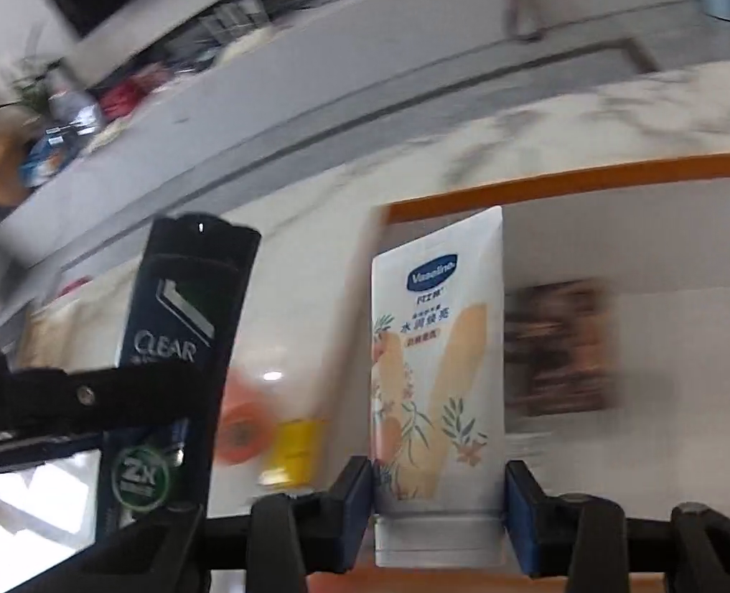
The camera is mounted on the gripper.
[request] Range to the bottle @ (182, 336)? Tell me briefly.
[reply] The bottle @ (182, 336) sits 17.4 centimeters from the camera.
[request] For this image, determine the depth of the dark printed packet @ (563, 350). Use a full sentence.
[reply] The dark printed packet @ (563, 350) appears at a camera distance of 31.7 centimeters.
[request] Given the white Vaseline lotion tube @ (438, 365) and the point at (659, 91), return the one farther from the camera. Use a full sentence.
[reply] As for the white Vaseline lotion tube @ (438, 365) and the point at (659, 91), the farther away is the point at (659, 91).
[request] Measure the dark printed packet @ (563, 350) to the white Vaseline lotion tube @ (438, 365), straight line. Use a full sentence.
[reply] As the crow flies, the dark printed packet @ (563, 350) to the white Vaseline lotion tube @ (438, 365) is 21.2 centimeters.
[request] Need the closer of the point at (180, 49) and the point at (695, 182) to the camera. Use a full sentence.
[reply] Of the point at (180, 49) and the point at (695, 182), the camera is closer to the point at (695, 182).
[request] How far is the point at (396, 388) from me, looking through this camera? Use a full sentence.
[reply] The point at (396, 388) has a depth from the camera of 13.9 centimeters.
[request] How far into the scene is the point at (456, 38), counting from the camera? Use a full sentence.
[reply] From the lens, the point at (456, 38) is about 157.9 centimeters away.
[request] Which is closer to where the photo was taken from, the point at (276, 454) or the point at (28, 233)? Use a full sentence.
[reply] Out of the point at (276, 454) and the point at (28, 233), closest to the camera is the point at (276, 454).
